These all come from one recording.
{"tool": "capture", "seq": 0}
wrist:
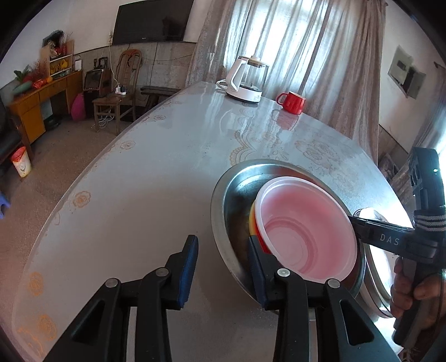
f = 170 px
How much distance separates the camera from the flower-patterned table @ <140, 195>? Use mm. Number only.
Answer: 182
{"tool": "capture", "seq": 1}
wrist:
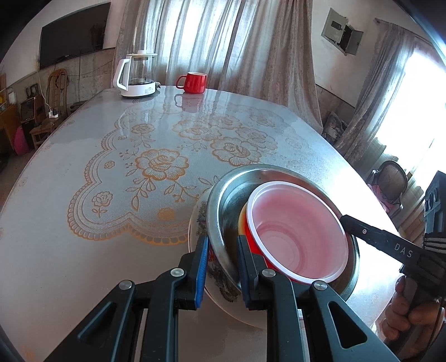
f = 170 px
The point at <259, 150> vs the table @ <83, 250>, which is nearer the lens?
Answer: table @ <83, 250>
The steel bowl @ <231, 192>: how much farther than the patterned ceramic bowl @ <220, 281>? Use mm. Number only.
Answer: 38
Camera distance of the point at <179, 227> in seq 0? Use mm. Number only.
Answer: 168
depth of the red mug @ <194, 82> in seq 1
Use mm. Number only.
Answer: 566
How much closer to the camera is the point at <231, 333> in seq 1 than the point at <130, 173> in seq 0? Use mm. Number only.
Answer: 74
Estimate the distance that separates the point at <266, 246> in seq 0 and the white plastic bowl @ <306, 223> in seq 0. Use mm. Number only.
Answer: 96
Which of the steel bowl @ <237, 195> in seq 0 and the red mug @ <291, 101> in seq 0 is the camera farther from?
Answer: red mug
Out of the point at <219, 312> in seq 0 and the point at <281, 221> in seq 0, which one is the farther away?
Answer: point at <281, 221> in seq 0
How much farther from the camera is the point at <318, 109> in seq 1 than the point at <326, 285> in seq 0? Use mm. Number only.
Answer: 1595
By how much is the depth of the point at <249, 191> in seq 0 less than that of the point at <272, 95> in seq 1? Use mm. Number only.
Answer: 1353
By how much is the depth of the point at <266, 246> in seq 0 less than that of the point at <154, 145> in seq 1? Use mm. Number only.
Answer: 194
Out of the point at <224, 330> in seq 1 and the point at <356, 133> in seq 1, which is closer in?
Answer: point at <224, 330> in seq 1
